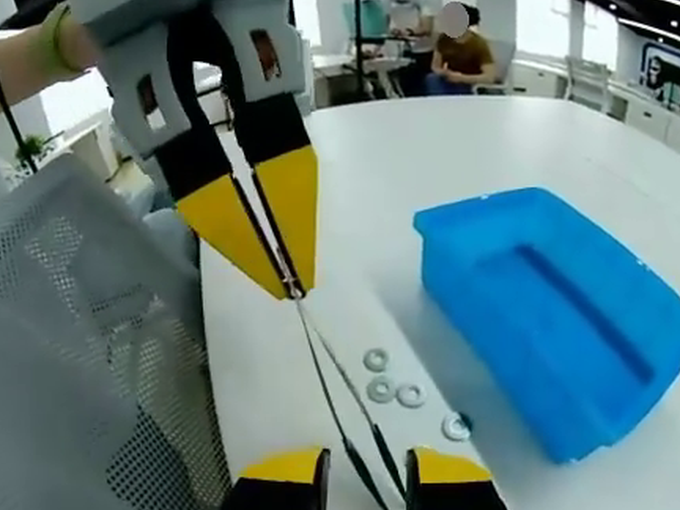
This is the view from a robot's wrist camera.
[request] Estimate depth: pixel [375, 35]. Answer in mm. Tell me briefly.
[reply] I'd say 1597 mm.
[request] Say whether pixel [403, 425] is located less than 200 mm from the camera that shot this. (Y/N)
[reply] Y
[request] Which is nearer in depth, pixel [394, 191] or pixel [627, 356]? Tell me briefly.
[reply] pixel [627, 356]
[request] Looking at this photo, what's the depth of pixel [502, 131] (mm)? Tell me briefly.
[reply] The depth is 506 mm.
